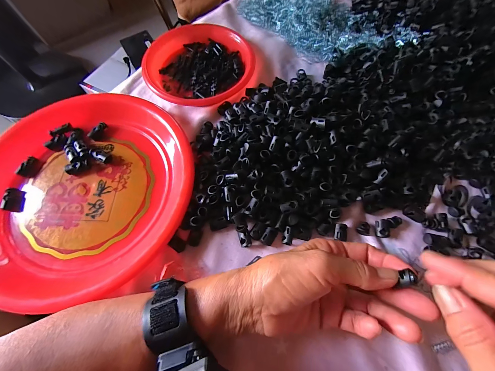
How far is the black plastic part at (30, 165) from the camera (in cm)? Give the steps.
Endpoints: (36, 157), (23, 177)
Physical span ≈ 3.0 cm
Span in pixels = √((36 − 23)² + (177 − 157)²) = 24 px
Focal length ≈ 220 px
Distance = focal length × physical span ÷ span in pixels = 220 × 3.0 ÷ 24 = 27.5 cm
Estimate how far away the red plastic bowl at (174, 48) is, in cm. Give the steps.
Endpoints: (141, 65), (256, 65)
Physical span ≈ 18.2 cm
Span in pixels = 256 − 141 = 115 px
Distance = focal length × physical span ÷ span in pixels = 220 × 18.2 ÷ 115 = 34.8 cm
